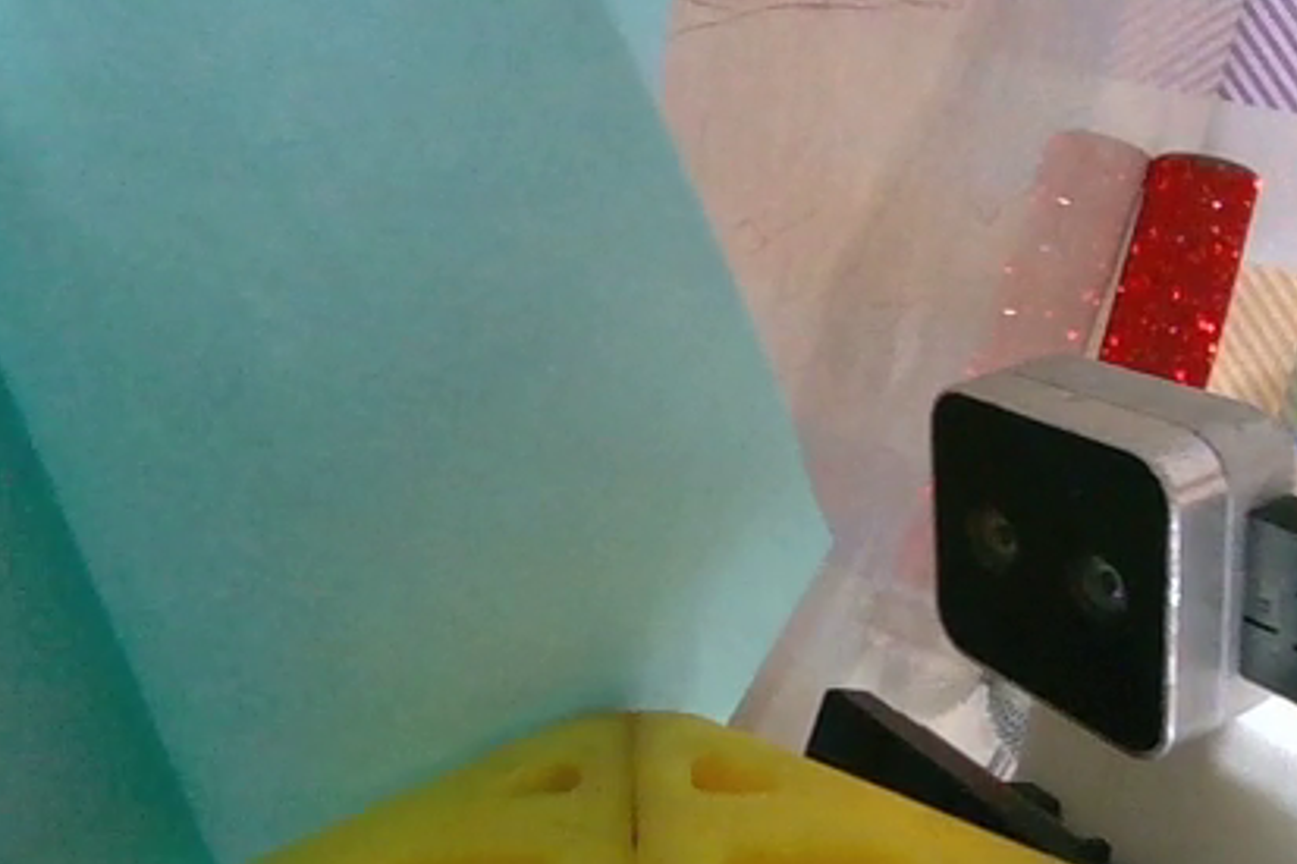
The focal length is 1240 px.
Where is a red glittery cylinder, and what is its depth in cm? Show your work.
Pixel: (1194, 215)
Edges: (1128, 251), (1235, 280)
Span in pixels = sqrt((1235 - 1128)**2 + (280 - 251)**2) = 111 px
True span ~ 3.8 cm
Depth = focal length * true span / span in pixels = 1240 * 3.8 / 111 = 42.5 cm
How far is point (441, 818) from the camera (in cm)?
7.3
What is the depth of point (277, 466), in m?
0.07
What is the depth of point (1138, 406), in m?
0.16
